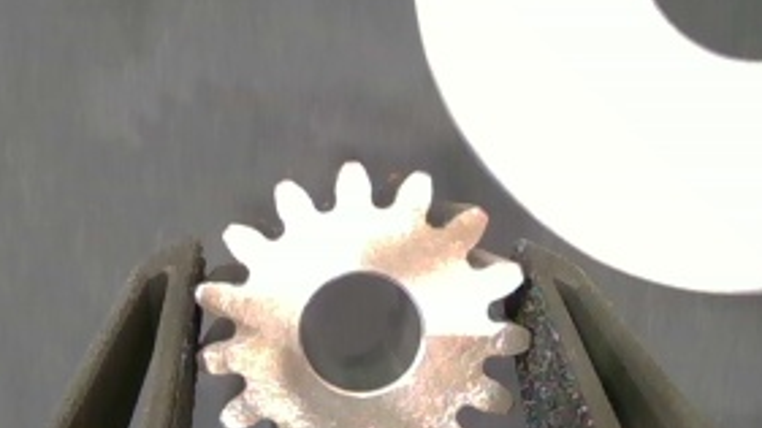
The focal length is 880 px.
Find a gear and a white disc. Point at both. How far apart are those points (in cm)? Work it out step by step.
Gear: at (367, 239), depth ≈ 10.9 cm
White disc: at (649, 139), depth ≈ 18.8 cm
Gap in the image plane ≈ 7.3 cm
Depth gap = 18.8 - 10.9 = 7.9 cm
Straight-line distance = √(gap in the image plane² + depth gap²) = √(7.3² + 7.9²) = 10.8 cm
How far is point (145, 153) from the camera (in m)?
0.197
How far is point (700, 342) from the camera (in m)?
0.197
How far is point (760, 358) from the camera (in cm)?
19.7
